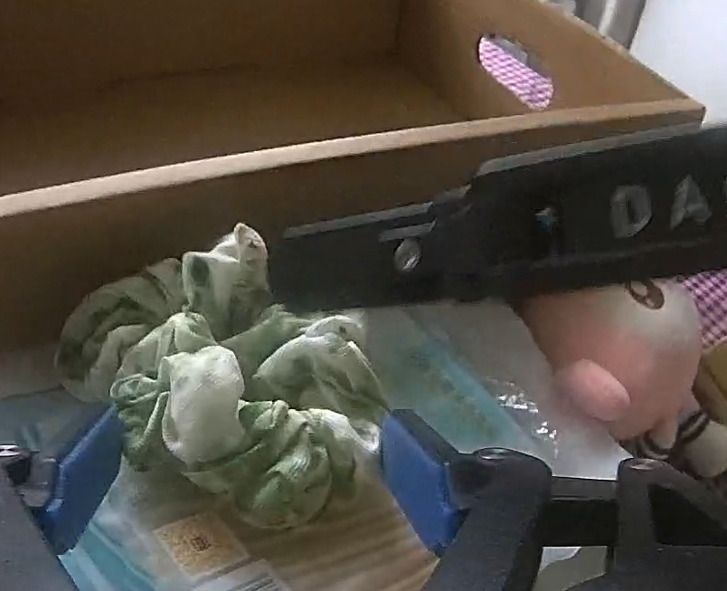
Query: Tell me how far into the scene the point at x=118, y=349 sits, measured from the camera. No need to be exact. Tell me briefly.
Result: Roughly 6 inches.
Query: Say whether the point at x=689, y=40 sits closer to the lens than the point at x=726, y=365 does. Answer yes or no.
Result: no
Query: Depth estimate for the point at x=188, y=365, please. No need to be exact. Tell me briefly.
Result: About 6 inches from the camera.
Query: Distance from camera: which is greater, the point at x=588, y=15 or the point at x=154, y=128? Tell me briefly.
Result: The point at x=588, y=15 sits farther back.
